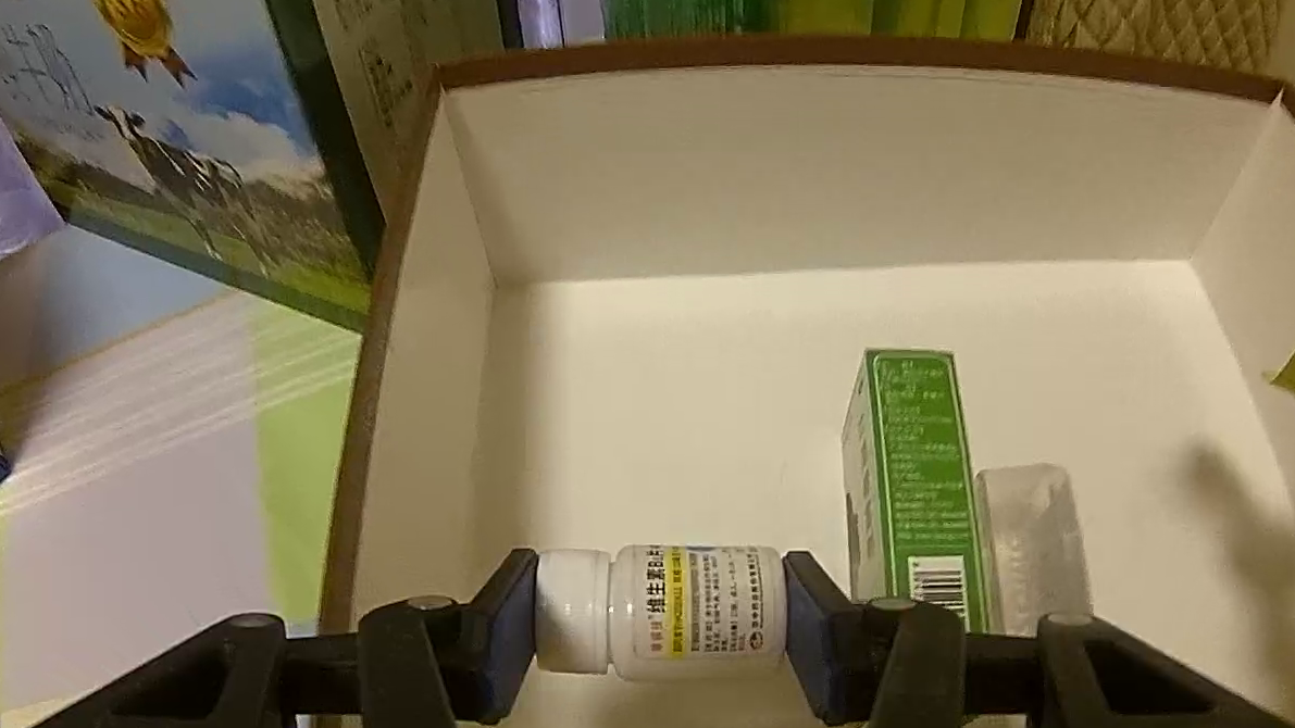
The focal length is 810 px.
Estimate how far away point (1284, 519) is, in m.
0.267
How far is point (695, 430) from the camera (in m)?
0.301
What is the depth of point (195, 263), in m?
0.344
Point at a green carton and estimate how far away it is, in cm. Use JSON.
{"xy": [909, 488], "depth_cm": 22.3}
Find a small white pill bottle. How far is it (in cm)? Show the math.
Position in the image: (675, 613)
Edge pixels: (660, 544), (660, 679)
Size in the image = 679 − 544 = 135 px
True size ≈ 2.4 cm
Distance = focal length × true size / size in the image = 810 × 2.4 / 135 = 14.4 cm
